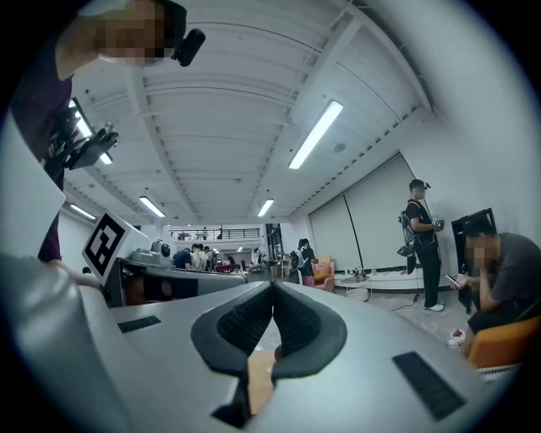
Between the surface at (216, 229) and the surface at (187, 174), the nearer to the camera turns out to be the surface at (187, 174).
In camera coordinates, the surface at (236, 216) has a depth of sixteen feet.
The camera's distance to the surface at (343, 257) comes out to eleven feet.
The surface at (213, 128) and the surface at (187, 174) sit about four feet from each other.
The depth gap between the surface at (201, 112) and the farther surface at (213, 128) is one foot.
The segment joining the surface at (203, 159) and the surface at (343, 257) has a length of fourteen feet.
